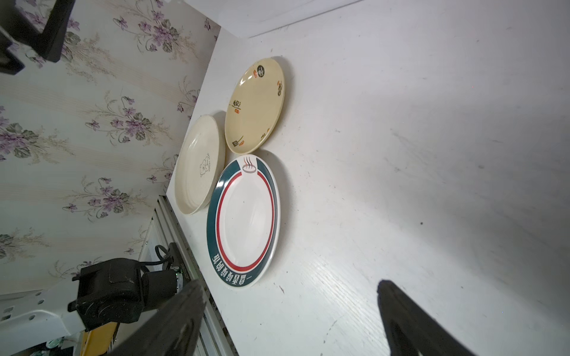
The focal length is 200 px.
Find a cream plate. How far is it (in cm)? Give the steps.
Location: (202, 152)
Endpoints: (181, 211), (215, 122)
Span in pixels = sqrt((215 - 181)**2 + (211 - 122)**2) = 95 px
Physical span ~ 19.5 cm
Depth = focal length * physical span / span in pixels = 200 * 19.5 / 95 = 41.1 cm
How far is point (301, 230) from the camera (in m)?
0.235
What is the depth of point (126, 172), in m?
0.565
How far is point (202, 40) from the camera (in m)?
0.569
